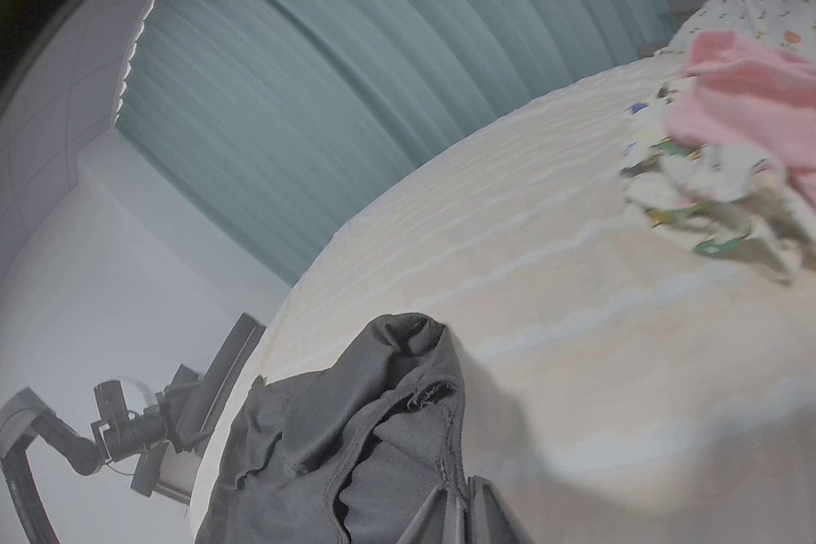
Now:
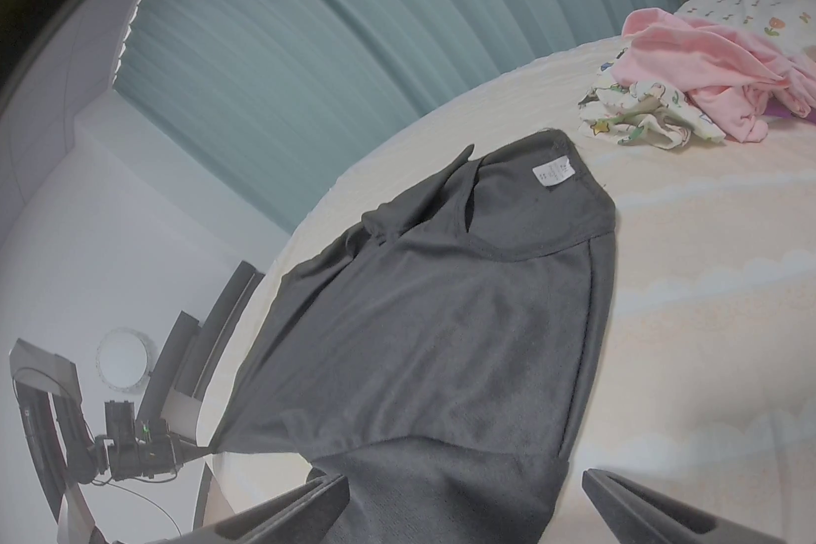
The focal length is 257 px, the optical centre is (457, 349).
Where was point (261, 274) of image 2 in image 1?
[261, 329]
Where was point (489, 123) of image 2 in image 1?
[491, 187]
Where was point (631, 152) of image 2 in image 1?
[719, 275]
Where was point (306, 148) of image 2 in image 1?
[303, 201]
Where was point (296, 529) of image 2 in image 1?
on the gripper
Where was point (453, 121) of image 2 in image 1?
[448, 178]
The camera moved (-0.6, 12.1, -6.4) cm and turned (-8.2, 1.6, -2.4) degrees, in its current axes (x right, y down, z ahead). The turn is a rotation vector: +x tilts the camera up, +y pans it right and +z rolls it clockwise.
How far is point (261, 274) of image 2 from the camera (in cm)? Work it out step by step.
In image 1: (261, 329)
Lens distortion: too large to triangulate
Depth ~ 188.0 cm
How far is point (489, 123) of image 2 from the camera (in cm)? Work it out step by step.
In image 1: (491, 187)
Lens distortion: too large to triangulate
Depth ~ 36.6 cm
